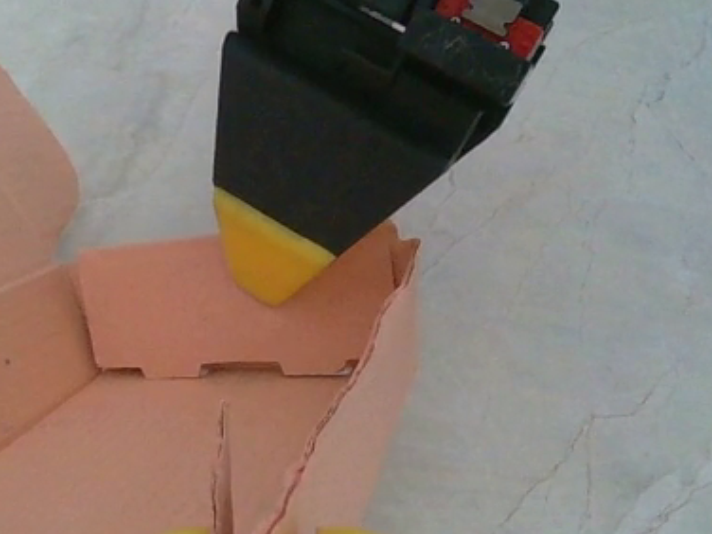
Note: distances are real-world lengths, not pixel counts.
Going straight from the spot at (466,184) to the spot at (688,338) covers 0.108 m.
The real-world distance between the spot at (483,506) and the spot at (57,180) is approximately 0.175 m.
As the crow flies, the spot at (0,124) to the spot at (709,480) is 0.257 m.
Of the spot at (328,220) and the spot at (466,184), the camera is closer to the spot at (328,220).
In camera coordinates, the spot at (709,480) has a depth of 0.258 m.
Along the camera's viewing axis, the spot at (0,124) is 0.223 m out.
